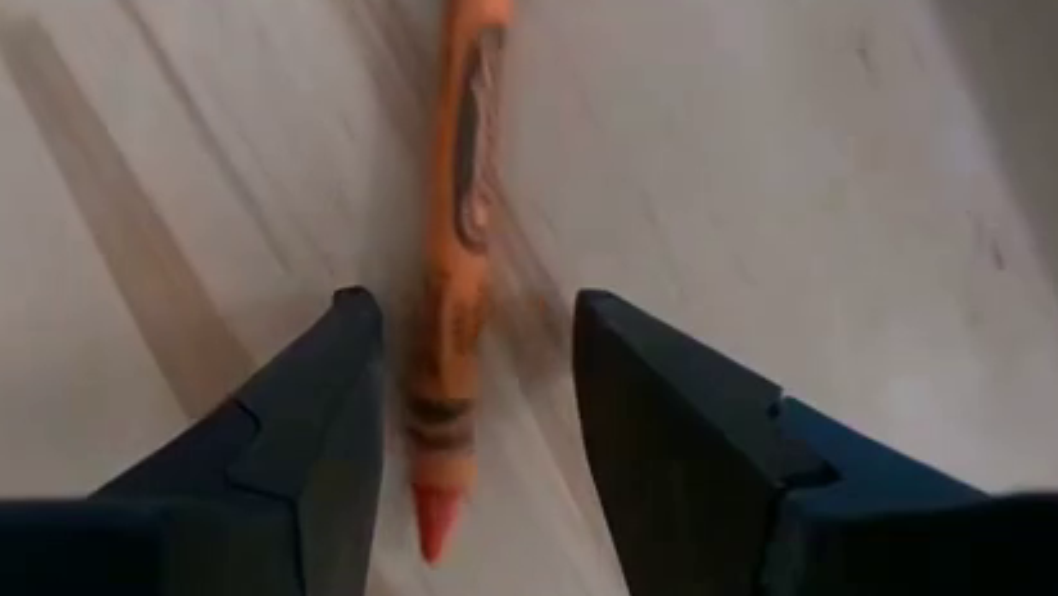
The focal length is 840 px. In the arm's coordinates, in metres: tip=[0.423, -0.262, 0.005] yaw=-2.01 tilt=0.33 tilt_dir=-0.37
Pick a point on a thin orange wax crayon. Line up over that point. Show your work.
Thin orange wax crayon: at (460, 183)
Where the gripper would land: (492, 322)
Error right in the picture ≈ -0.005 m
Error up in the picture ≈ 0.018 m
Picture right, in the arm's axes = (cos(yaw), sin(yaw)) = (cos(-2.01), sin(-2.01)) = (-0.425, -0.905)
Picture up, in the arm's axes = (-sin(yaw), cos(yaw)) = (0.905, -0.425)
Move = error right × picture right + error up × picture up = -0.005 × (-0.425, -0.905) + 0.018 × (0.905, -0.425) = (0.018, -0.003) m
Target = tip + move = (0.423, -0.262) + (0.018, -0.003) = (0.441, -0.265) m
Distance to move = √(0.018² + (-0.003)²) = 0.018 m
Lined up before moving (within 0.02 m)? 0.018 < 0.02, so yes
